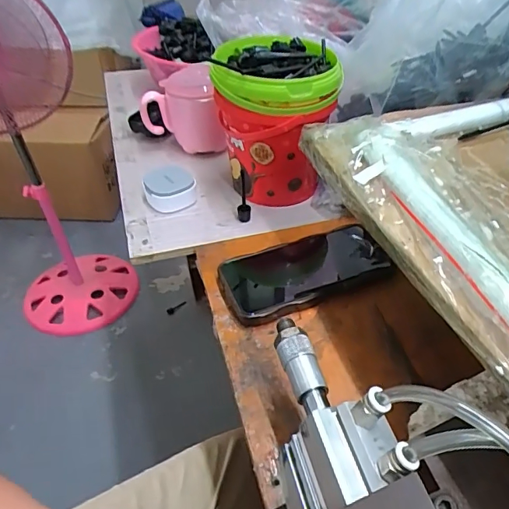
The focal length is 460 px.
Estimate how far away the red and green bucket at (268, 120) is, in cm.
51.4
